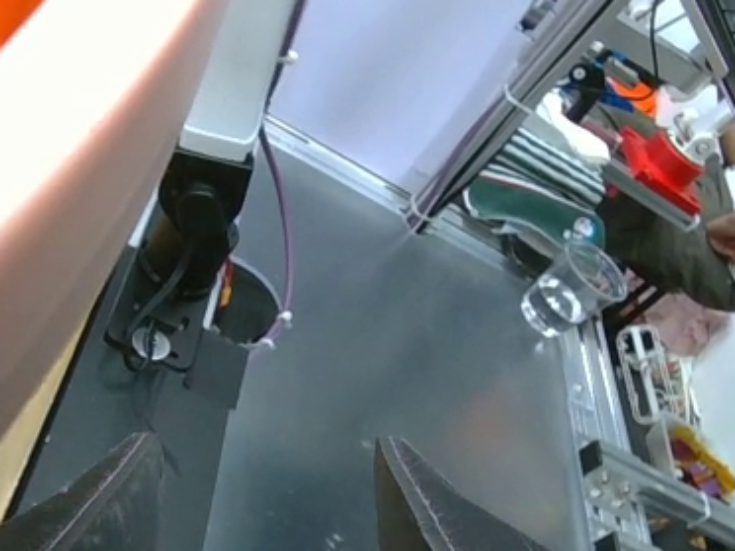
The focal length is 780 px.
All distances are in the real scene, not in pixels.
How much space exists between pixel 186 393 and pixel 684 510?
561mm

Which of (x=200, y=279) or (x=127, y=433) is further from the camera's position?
(x=200, y=279)

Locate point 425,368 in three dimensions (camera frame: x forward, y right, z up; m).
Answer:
(0.765, 0.056, -0.092)

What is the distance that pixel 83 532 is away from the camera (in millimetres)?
91

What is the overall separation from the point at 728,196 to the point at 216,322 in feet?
3.99

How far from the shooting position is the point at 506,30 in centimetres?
85.8

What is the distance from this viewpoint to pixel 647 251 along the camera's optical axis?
5.199 feet

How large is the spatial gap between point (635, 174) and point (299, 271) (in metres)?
0.88

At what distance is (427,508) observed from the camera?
10.1cm

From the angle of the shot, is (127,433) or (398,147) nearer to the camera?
(127,433)

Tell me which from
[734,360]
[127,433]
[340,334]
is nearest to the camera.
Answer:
[127,433]

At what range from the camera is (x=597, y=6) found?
2.520ft

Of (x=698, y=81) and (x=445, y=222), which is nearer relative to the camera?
(x=698, y=81)

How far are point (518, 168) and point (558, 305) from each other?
21.6 cm

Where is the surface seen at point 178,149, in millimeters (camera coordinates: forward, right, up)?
(529, -129, 86)

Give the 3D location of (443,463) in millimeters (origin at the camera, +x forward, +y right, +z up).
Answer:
(691, 68, -169)

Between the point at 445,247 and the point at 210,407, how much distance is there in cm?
43.4

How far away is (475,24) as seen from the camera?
2.800 feet

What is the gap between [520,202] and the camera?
1.03m

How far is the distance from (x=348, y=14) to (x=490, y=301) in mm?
353

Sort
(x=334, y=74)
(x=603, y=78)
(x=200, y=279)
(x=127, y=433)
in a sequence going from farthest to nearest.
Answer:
(x=603, y=78) > (x=334, y=74) > (x=200, y=279) > (x=127, y=433)

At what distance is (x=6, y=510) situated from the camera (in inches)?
17.55

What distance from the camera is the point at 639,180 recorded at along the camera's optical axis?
1.42 metres
